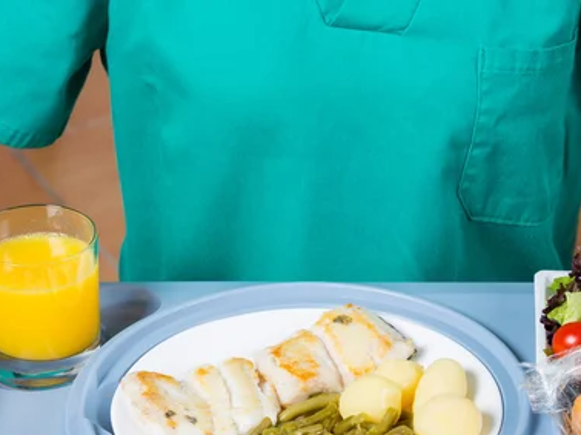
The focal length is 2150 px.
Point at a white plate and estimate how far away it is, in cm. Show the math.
Position in the image: (271, 334)
Edges: (111, 408), (501, 411)
Apparent span = √((501 − 111)² + (411 − 408)²) = 390 px
Actual span ≈ 25.0 cm
Depth = focal length × actual span ÷ apparent span = 2150 × 25.0 ÷ 390 = 137.8 cm
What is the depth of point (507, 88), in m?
1.47
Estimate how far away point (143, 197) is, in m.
1.59
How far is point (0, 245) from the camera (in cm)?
138.1
